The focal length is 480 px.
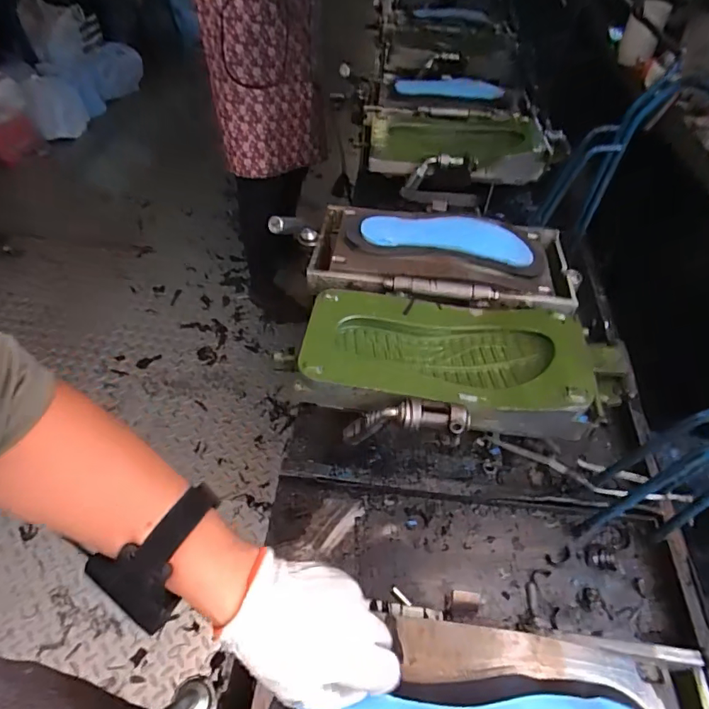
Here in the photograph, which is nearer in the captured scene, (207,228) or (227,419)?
(227,419)

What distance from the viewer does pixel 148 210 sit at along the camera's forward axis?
2301 millimetres

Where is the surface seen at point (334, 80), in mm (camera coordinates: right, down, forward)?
(-54, -749, 1303)

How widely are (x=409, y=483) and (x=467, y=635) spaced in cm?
24.5

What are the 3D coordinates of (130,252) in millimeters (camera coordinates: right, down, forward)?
(-913, -417, 1941)

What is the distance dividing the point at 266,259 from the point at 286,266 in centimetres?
11.8

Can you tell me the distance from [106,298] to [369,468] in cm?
159.3

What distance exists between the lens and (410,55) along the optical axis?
1245 millimetres

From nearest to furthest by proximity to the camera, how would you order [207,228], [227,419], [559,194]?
[559,194] → [227,419] → [207,228]

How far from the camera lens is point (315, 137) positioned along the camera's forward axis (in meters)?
1.420

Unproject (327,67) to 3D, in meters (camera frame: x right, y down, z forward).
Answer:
(-0.073, -0.768, 1.275)

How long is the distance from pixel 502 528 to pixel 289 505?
0.278 meters

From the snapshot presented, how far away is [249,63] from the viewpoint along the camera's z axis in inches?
46.15

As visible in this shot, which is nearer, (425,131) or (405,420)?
(405,420)

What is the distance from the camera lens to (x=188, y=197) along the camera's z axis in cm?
224.7

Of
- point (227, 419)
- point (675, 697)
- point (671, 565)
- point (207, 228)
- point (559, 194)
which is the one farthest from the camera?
point (207, 228)

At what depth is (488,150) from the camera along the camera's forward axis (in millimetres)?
942

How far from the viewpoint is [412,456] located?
67.1 centimetres

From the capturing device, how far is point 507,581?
1.879ft

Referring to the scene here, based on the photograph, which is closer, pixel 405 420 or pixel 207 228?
pixel 405 420

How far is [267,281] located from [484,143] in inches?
41.87

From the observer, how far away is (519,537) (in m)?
0.606

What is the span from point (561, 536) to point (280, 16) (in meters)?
1.234
